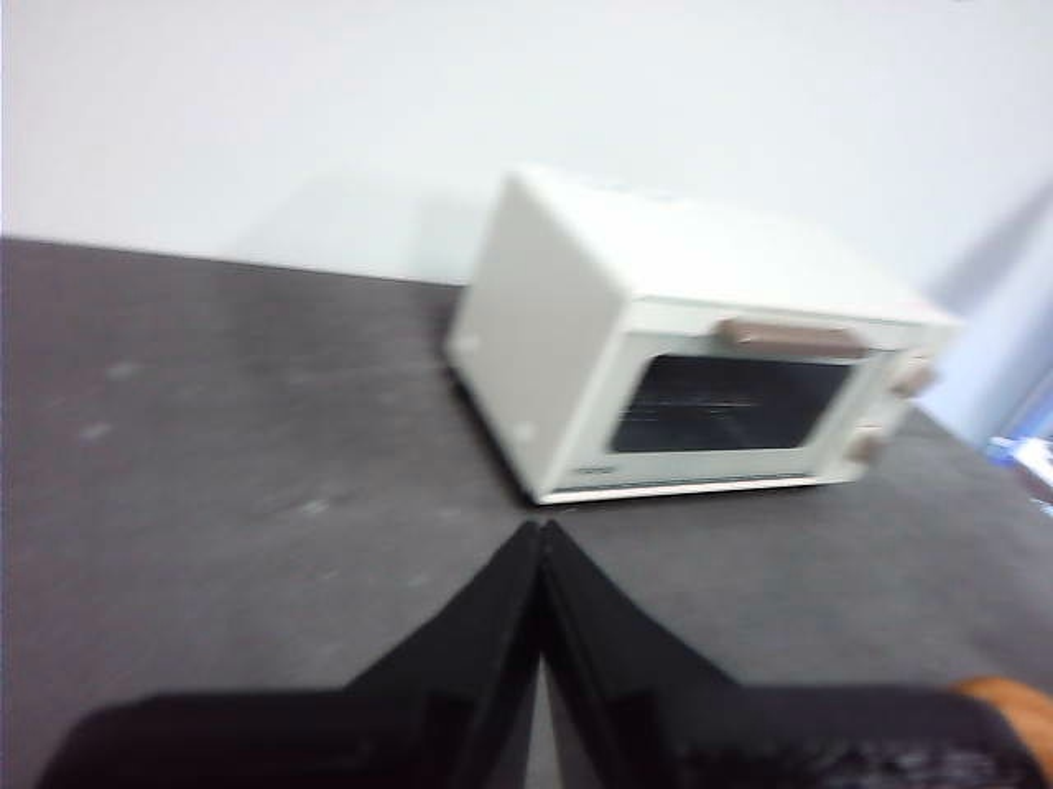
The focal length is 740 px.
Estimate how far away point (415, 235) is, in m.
0.792
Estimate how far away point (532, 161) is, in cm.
78.9
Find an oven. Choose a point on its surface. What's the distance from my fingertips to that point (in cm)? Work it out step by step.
Where the fingertips would meet: at (544, 574), depth ≈ 12.3 cm
Oven: at (690, 352), depth ≈ 49.8 cm
Ahead = object depth - fingertip depth = 49.8 - 12.3 = 37.5 cm
Right of the fingertips ≈ 10.0 cm
Down from the fingertips ≈ -5.8 cm
Distance = √(ahead² + right² + down²) = √(37.5² + 10.0² + (-5.8)²) = 39.2 cm
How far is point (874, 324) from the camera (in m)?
0.539
